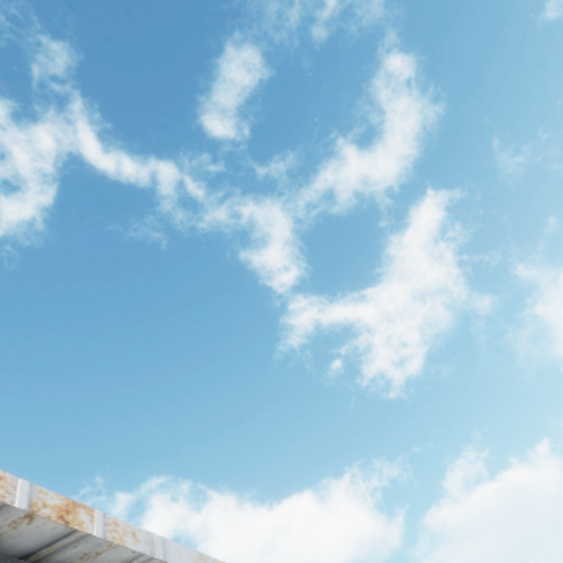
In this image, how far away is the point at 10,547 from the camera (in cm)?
299

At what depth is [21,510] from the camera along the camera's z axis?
2801 mm

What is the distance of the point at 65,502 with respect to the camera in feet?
10.0

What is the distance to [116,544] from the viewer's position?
3142 millimetres

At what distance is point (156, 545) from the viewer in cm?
340
